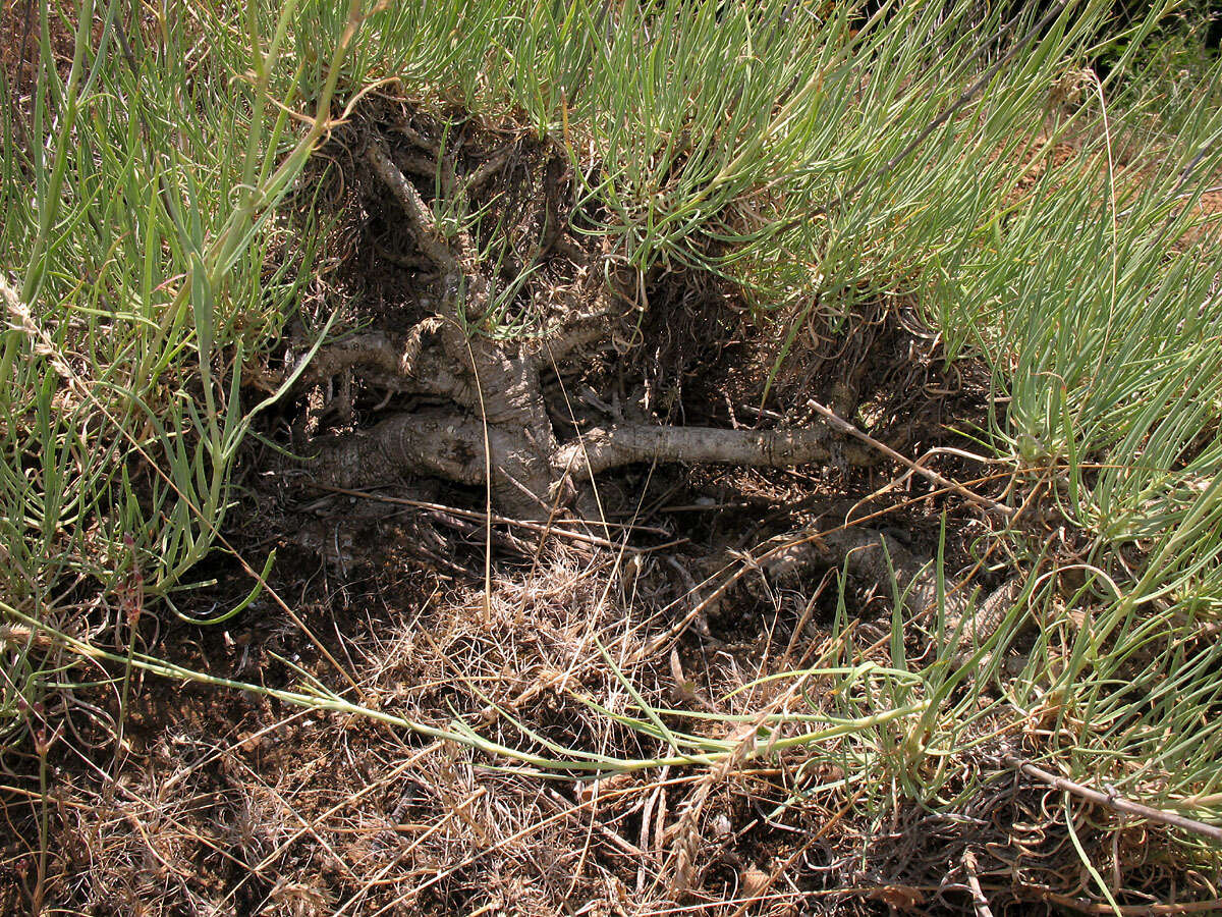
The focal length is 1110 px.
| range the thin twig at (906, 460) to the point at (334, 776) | 42.9 centimeters. |
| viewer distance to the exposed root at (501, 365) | 80.2 centimeters. |
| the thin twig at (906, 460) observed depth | 76.6 centimeters. |
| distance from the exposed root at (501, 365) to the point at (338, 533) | 16.6 centimeters. |
